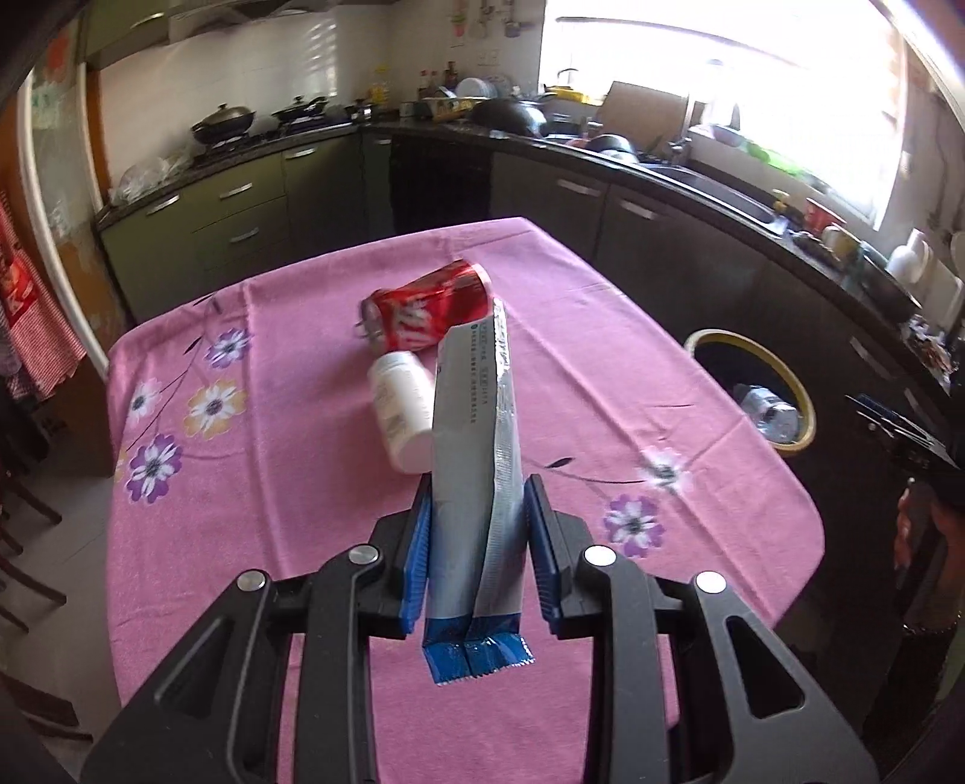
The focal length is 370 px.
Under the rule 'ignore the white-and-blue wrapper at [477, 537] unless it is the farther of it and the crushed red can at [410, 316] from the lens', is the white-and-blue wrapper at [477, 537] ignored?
yes
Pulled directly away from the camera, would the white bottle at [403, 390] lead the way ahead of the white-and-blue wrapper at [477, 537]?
yes
